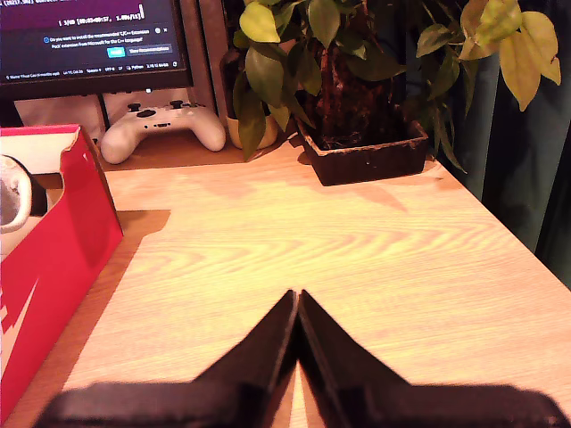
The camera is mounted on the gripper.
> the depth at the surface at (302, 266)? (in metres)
0.331 m.
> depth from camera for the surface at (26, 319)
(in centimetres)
25.0 cm.
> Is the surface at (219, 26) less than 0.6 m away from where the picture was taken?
Yes.
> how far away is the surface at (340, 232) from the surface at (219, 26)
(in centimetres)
29.6 cm.
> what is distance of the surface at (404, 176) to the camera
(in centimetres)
44.4 cm.
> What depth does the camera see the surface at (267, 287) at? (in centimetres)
31.2 cm.
